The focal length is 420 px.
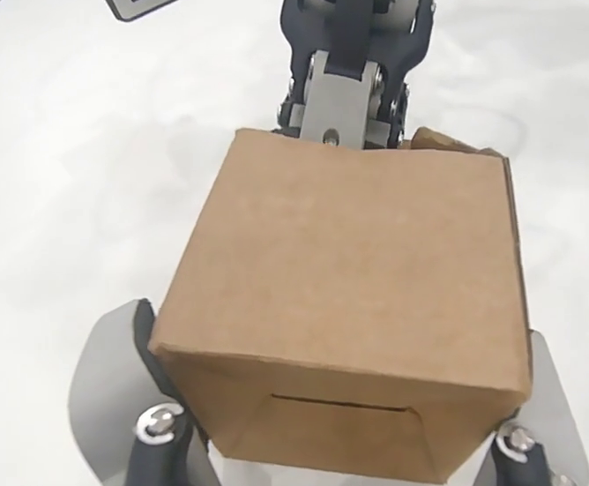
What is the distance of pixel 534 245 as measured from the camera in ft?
0.684

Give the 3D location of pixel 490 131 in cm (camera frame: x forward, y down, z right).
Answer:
(27.6, -7.3, 12.7)

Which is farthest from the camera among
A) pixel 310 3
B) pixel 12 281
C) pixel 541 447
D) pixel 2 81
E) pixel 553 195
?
pixel 2 81

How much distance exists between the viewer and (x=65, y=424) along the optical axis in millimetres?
159

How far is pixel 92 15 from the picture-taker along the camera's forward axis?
1.342 ft

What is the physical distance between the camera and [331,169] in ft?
0.411

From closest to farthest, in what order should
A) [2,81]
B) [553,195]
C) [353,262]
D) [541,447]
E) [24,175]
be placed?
1. [541,447]
2. [353,262]
3. [553,195]
4. [24,175]
5. [2,81]

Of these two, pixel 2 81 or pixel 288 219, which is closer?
pixel 288 219

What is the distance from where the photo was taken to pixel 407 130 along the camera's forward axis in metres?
0.281

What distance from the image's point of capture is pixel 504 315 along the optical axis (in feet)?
0.285

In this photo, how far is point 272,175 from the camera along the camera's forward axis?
124 millimetres

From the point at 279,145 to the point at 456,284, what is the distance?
2.72 inches

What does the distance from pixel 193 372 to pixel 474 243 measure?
7.3cm

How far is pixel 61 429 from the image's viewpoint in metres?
0.157

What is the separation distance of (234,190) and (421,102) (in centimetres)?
22.3

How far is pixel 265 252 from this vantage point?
0.102 m

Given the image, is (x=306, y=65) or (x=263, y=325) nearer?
(x=263, y=325)

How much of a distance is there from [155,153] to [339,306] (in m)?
0.214

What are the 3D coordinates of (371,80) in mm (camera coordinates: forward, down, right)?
(139, -50, 24)

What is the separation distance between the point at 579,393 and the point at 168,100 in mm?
297

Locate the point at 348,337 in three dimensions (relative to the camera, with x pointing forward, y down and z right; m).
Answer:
(0.084, 0.019, 0.011)

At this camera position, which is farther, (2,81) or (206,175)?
(2,81)

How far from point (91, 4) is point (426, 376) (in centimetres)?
46.4
